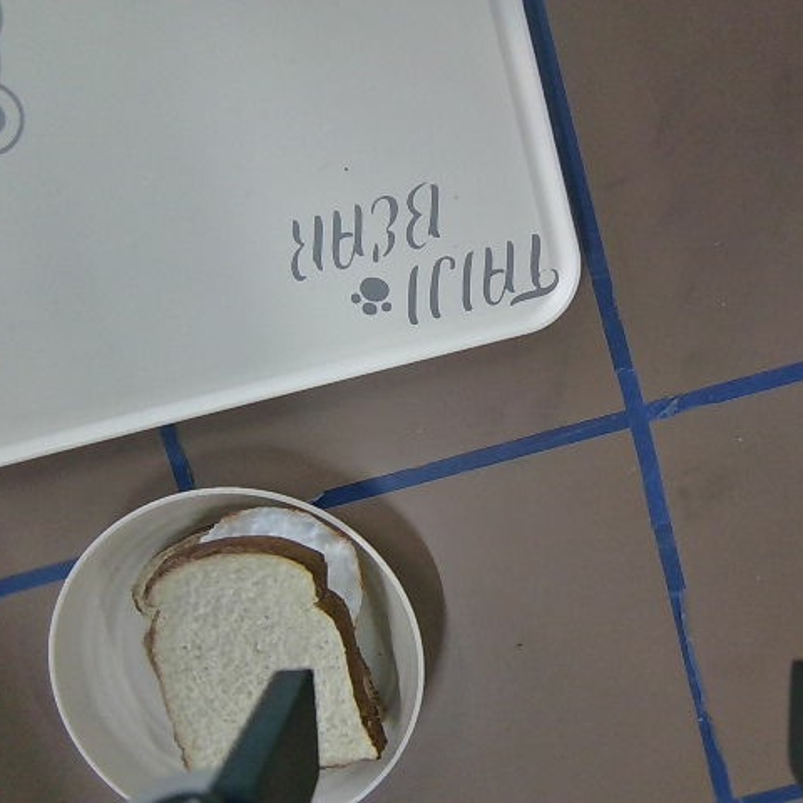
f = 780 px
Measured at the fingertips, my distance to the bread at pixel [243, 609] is 262 mm.
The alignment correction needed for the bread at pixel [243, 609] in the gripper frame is 134 mm left and 69 mm down.
